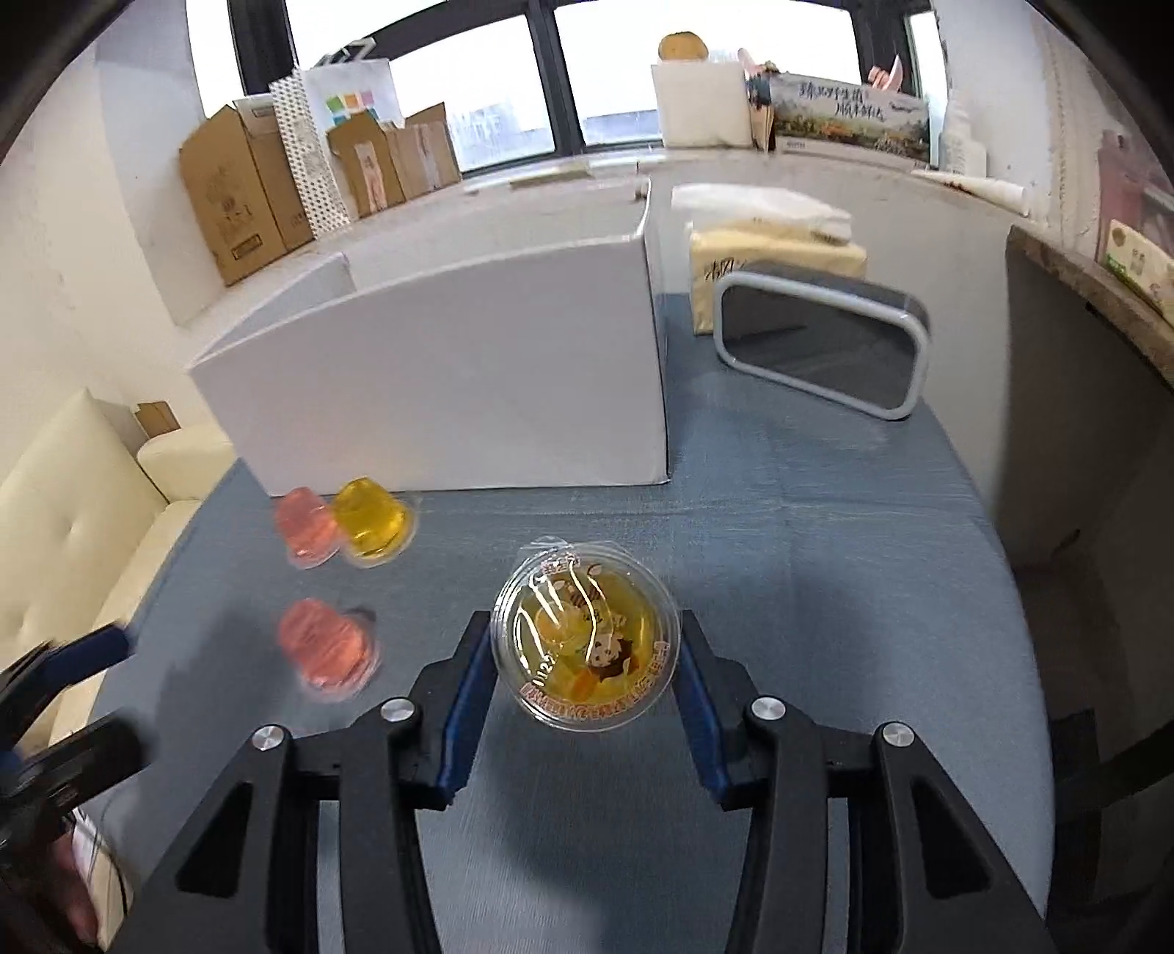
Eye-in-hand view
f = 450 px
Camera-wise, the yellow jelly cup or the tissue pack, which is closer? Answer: The yellow jelly cup
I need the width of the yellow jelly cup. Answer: 4.6 centimetres
